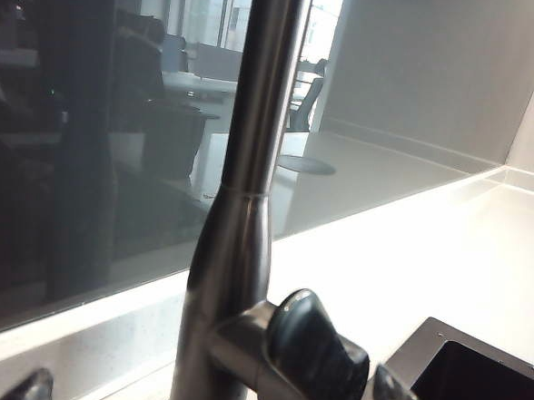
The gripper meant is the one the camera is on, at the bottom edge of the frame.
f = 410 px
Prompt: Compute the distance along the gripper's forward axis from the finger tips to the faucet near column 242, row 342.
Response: 70 mm.

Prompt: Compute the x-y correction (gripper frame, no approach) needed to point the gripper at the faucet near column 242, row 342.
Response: 4 mm right / 60 mm down.

